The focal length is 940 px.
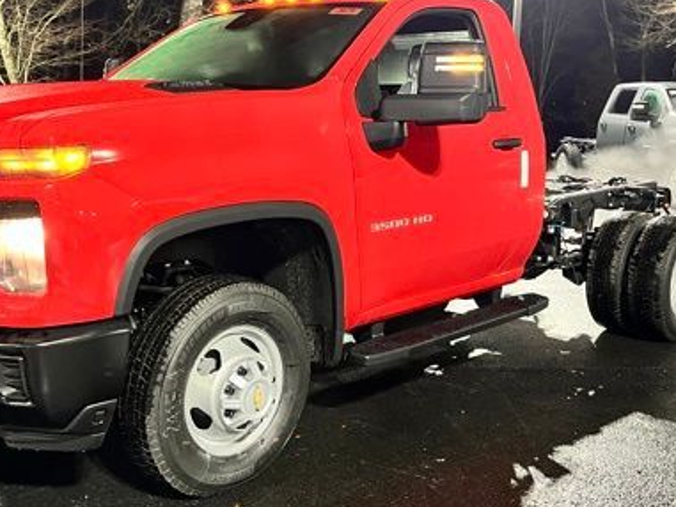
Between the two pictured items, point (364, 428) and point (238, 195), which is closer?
point (238, 195)

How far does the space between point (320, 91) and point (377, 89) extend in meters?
0.36

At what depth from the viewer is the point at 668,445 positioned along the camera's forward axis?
4505mm

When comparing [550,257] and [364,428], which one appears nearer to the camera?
[364,428]

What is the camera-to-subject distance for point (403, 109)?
3.98 metres

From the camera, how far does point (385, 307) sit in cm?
436

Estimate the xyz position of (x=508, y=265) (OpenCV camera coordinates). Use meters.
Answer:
(0.93, 0.06, 5.22)

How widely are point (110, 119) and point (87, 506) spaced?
4.99 ft

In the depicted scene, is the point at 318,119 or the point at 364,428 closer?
the point at 318,119

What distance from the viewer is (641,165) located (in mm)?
14633

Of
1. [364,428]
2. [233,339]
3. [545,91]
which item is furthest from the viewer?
[545,91]

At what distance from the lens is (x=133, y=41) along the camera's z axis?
90.3ft

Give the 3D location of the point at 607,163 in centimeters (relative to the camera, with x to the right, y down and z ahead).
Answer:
(433, -145, 1538)

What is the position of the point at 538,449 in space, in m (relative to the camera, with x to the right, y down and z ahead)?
(0.91, 0.89, 4.39)

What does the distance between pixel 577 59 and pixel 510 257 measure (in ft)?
184

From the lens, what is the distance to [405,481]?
3.99m

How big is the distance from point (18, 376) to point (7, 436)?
26cm

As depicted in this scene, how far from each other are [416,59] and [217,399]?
2.26 metres

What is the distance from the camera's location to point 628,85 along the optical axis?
16.2 m

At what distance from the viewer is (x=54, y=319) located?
10.3ft

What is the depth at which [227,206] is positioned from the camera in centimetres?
352

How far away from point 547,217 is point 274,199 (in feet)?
8.65

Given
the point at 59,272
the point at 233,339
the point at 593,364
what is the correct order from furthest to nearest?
the point at 593,364 > the point at 233,339 > the point at 59,272
